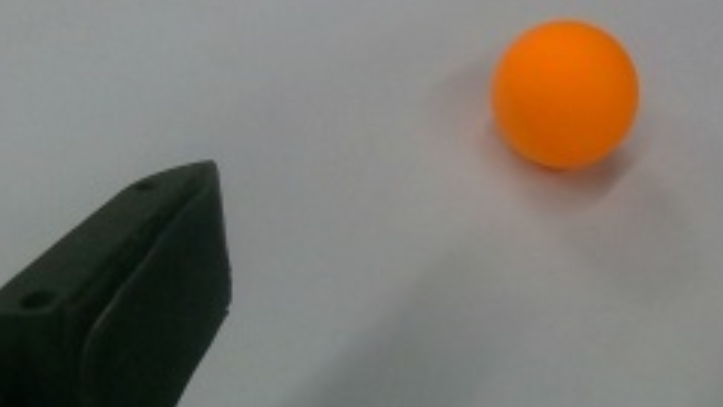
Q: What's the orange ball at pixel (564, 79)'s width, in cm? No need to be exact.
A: 4 centimetres, roughly.
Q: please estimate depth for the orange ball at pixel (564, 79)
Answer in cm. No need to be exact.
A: The orange ball at pixel (564, 79) sits about 17 centimetres away.
